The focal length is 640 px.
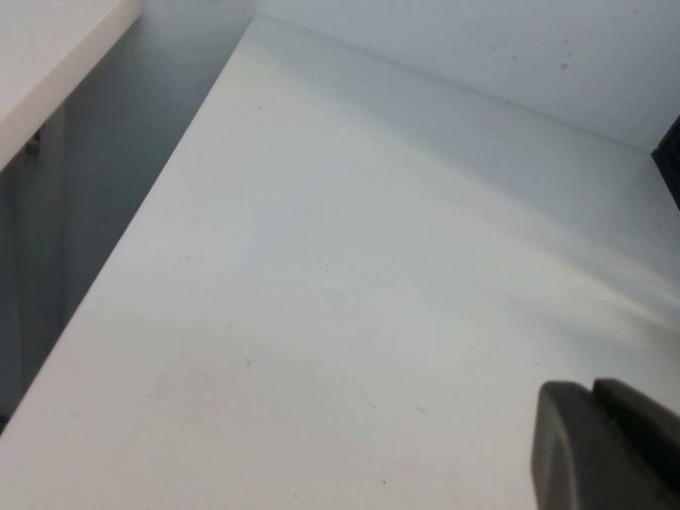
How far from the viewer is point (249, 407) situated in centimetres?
27.0

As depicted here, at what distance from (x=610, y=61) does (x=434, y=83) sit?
15.1 centimetres

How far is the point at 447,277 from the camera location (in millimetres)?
375

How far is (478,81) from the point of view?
58.1 cm

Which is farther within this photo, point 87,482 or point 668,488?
point 87,482

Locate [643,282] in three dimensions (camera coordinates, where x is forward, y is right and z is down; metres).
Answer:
(0.434, 0.206, 0.013)

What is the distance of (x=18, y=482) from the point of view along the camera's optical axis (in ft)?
0.728

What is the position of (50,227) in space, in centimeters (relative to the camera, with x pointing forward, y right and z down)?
(70.3, -31.1, -3.9)

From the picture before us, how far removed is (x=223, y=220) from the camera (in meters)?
0.353

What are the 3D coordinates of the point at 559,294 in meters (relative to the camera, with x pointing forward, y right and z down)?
(0.395, 0.137, 0.019)

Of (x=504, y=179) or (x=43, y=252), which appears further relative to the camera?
(x=43, y=252)

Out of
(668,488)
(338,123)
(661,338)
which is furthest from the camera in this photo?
(338,123)

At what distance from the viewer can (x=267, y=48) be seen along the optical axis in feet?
1.719

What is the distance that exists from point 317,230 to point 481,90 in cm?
29.3

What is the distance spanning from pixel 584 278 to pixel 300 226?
0.190 meters

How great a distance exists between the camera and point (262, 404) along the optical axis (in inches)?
10.77

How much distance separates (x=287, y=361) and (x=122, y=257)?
96 millimetres

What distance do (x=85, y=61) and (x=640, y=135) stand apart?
0.481 m

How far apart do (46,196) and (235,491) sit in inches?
20.40

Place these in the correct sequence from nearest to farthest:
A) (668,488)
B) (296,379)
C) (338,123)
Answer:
(668,488), (296,379), (338,123)

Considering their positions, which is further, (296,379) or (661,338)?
(661,338)

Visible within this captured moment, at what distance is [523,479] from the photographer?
285 mm

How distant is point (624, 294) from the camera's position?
1.366ft
